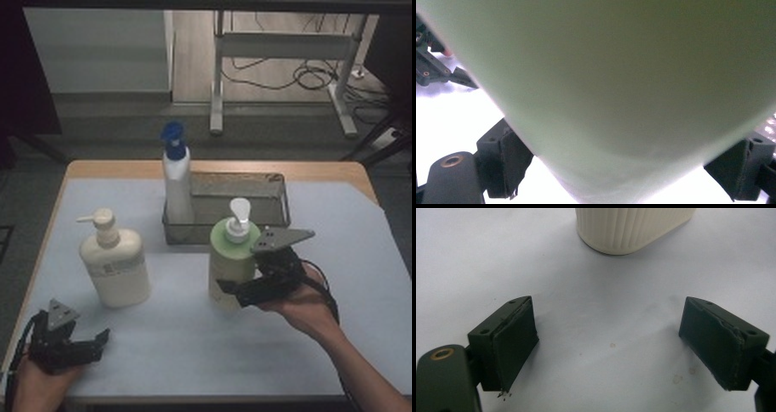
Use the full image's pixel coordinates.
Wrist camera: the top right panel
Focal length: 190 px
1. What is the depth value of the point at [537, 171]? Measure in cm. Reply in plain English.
In camera coordinates, the point at [537, 171] has a depth of 21.0 cm.
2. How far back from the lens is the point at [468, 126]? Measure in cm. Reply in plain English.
From the viewpoint of this photo, the point at [468, 126] is 24.9 cm away.
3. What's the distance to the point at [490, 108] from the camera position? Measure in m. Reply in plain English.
From where the picture was taken, the point at [490, 108] is about 0.266 m away.
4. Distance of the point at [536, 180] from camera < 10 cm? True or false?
false
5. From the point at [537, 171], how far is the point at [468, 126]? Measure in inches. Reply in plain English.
The distance separating the point at [537, 171] and the point at [468, 126] is roughly 4.8 in.
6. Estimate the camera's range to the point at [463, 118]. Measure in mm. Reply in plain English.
The point at [463, 118] lies at roughly 257 mm from the camera.
